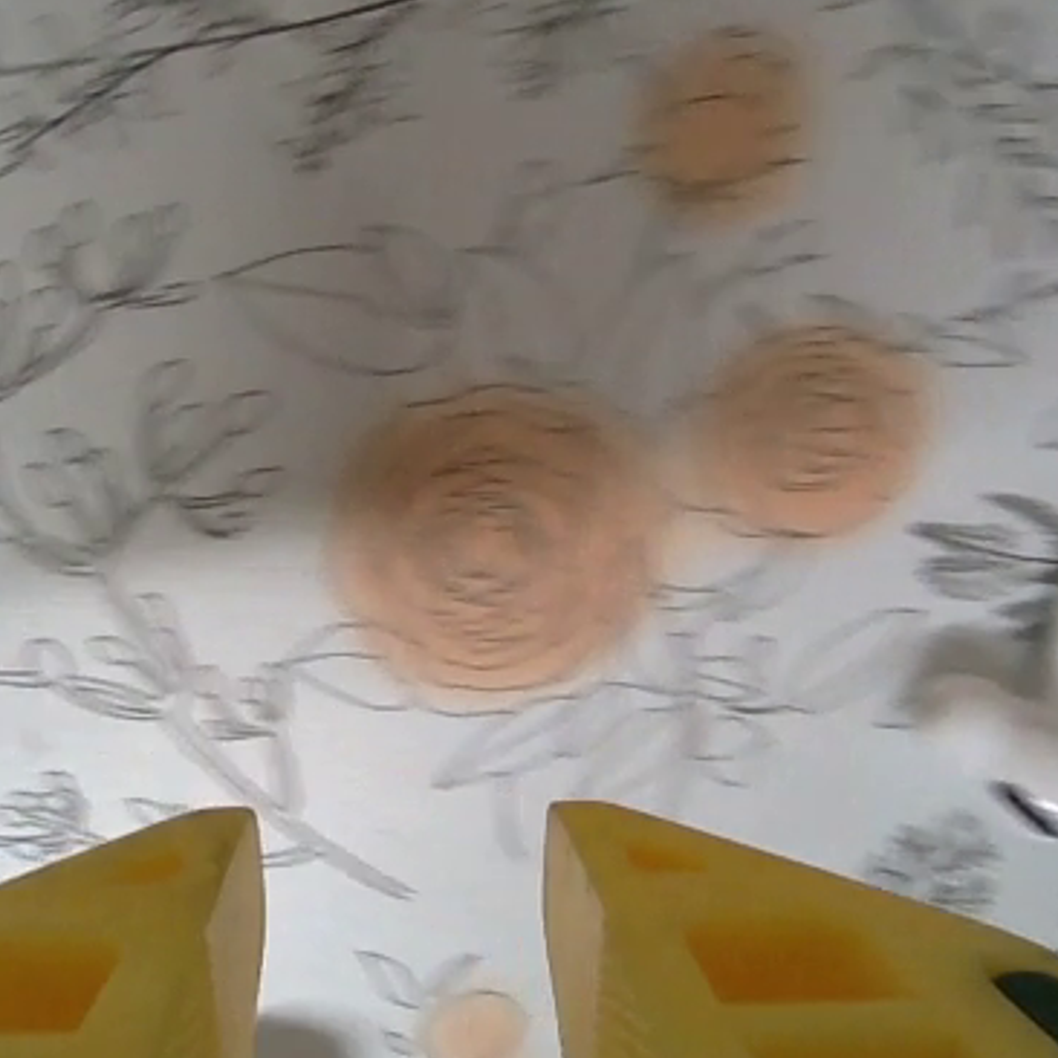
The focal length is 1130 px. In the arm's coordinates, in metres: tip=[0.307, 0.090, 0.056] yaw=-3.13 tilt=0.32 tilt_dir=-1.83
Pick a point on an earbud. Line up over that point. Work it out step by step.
Earbud: at (1030, 744)
Where the gripper would land: (369, 674)
Offset right in the image ≈ 0.088 m
Offset up in the image ≈ -0.015 m
Image right, in the arm's axes = (cos(yaw), sin(yaw)) = (cos(-3.13), sin(-3.13)) = (-1.000, -0.012)
Image up, in the arm's axes = (-sin(yaw), cos(yaw)) = (0.012, -1.000)
Move = offset right × image right + offset up × image up = 0.088 × (-1.000, -0.012) + (-0.015) × (0.012, -1.000) = (-0.088, 0.014) m
Target = tip + move = (0.307, 0.090) + (-0.088, 0.014) = (0.219, 0.104) m
Length of the move = √((-0.088)² + 0.014²) = 0.089 m
Lined up already (within 0.02 m)? 0.089 ≥ 0.02, so no
